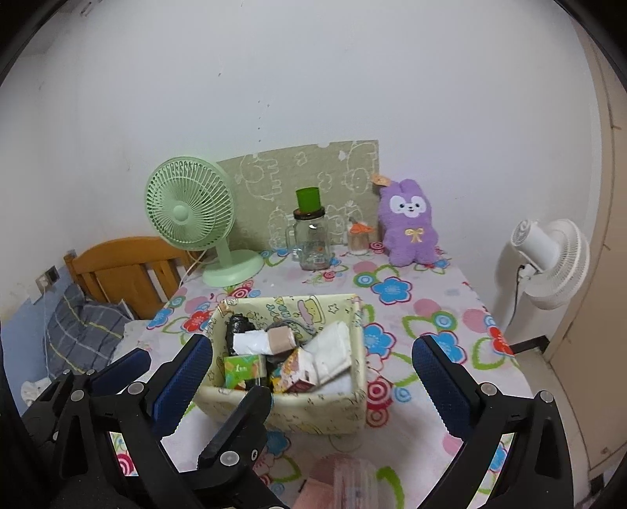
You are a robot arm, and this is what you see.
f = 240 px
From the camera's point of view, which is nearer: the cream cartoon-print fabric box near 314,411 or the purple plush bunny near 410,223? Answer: The cream cartoon-print fabric box, by the look of it.
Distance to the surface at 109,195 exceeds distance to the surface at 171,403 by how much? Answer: The surface at 109,195 is 57.4 cm farther back.
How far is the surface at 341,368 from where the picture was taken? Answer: That's 25.7 cm.
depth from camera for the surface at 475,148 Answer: About 49.9 cm from the camera.
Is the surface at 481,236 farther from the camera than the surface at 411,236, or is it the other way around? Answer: It's the surface at 481,236.
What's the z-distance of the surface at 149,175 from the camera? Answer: Approximately 60.8 cm.
